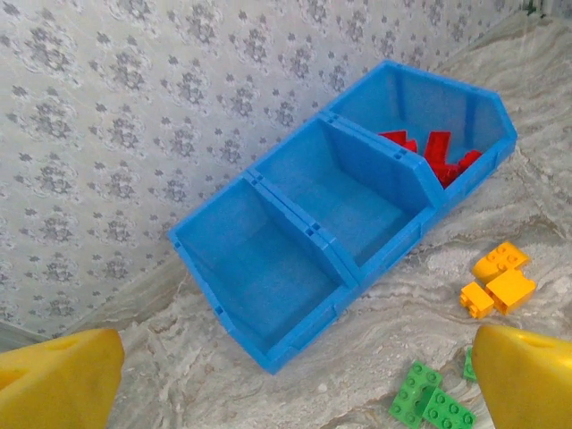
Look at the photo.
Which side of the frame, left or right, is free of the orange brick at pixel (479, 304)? left
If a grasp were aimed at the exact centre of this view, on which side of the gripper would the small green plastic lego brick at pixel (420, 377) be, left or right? right
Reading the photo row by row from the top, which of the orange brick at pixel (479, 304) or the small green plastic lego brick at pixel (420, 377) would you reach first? the orange brick
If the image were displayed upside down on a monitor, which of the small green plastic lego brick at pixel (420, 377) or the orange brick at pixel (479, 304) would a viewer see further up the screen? the small green plastic lego brick
